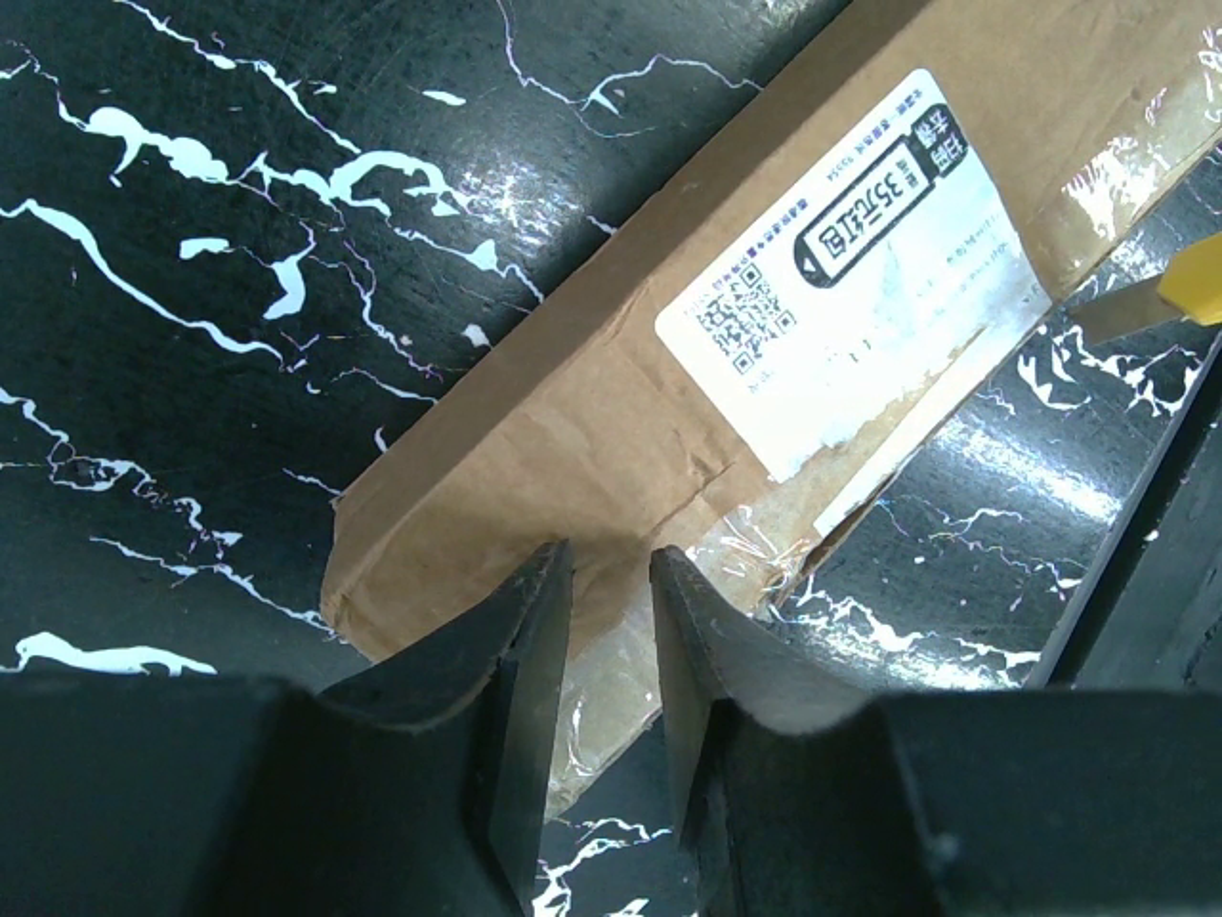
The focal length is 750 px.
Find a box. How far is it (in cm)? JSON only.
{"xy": [608, 430], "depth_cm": 14.4}
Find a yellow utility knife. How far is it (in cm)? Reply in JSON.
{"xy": [1186, 291], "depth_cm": 14.2}
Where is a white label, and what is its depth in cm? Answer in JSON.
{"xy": [850, 295], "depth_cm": 15.1}
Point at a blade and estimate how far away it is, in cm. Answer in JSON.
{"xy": [1135, 306], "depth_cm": 15.6}
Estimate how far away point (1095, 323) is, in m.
0.17
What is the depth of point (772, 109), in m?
0.16
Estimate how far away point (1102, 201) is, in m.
0.17
